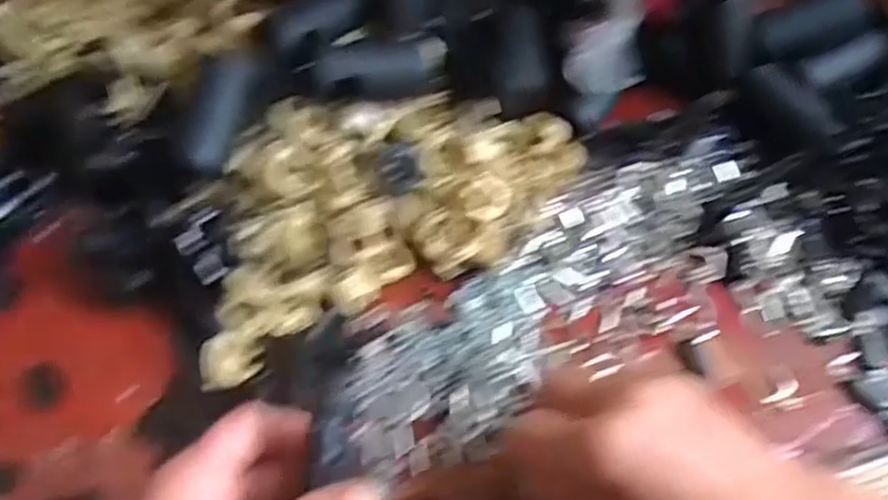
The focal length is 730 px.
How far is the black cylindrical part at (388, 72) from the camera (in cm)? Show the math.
Edges: (313, 77), (443, 65)
Actual span ≈ 7.0 cm
Span in pixels = √((443 - 313)² + (77 - 65)²) = 131 px
Depth = focal length × actual span / span in pixels = 730 × 7.0 / 131 = 39.0 cm
